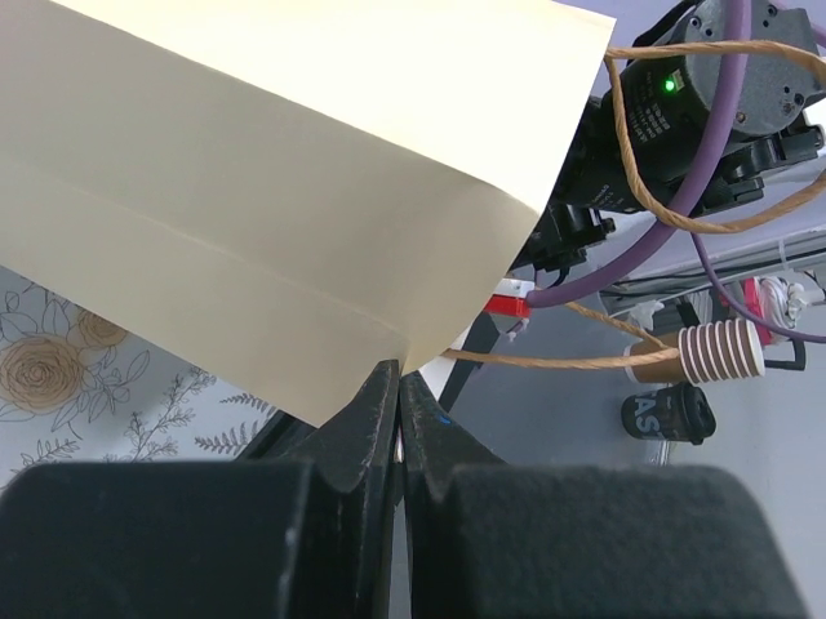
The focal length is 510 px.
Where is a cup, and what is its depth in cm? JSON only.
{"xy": [675, 413], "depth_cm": 70.1}
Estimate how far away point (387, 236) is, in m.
0.129
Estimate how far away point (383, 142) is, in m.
0.116
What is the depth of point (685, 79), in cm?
18.6
